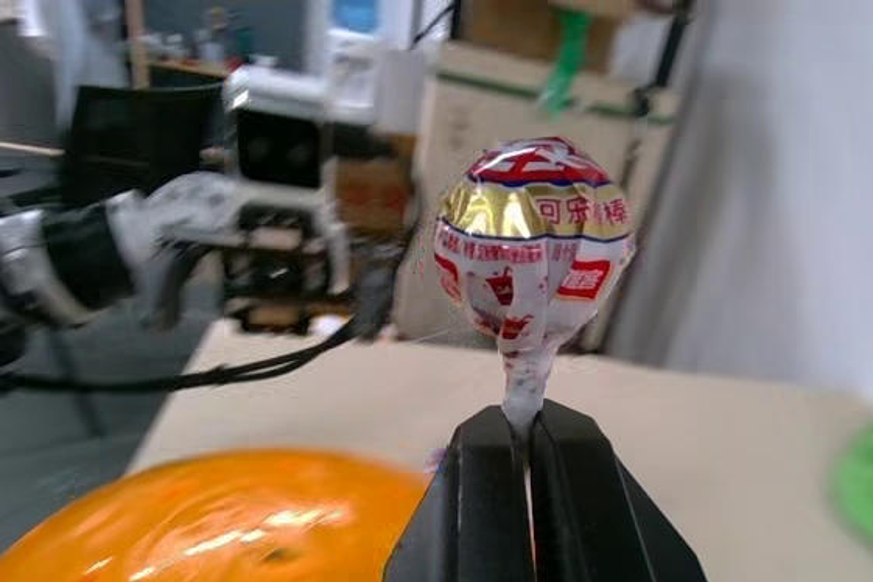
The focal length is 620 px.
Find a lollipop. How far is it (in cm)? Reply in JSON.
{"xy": [532, 234], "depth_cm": 8.8}
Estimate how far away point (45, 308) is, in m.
0.313
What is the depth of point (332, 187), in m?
0.283
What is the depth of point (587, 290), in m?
0.092
